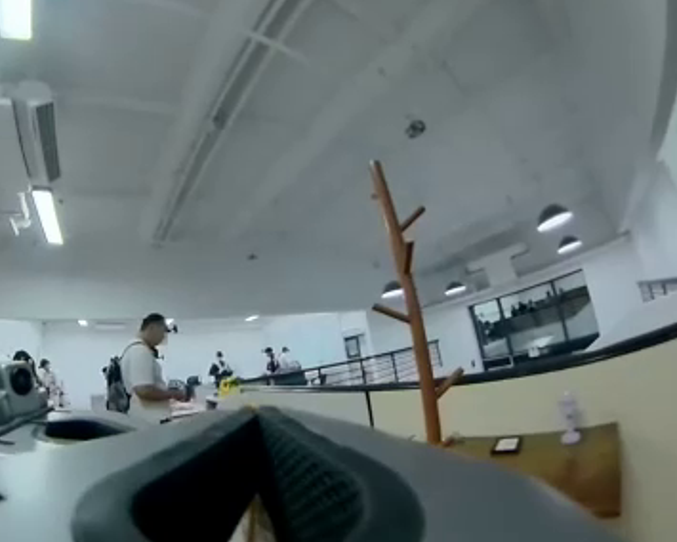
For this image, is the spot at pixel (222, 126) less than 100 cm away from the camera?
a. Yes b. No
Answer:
b.
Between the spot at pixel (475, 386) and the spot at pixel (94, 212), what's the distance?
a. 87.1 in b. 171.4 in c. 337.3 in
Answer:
b.
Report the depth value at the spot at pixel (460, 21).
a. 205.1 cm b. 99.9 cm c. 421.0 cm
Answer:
a.
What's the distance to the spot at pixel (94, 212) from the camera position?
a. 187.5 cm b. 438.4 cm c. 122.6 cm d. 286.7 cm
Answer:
d.
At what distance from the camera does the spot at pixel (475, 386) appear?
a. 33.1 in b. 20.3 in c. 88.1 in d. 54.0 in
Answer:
d.
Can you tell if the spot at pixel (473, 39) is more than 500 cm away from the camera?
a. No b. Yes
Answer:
a.
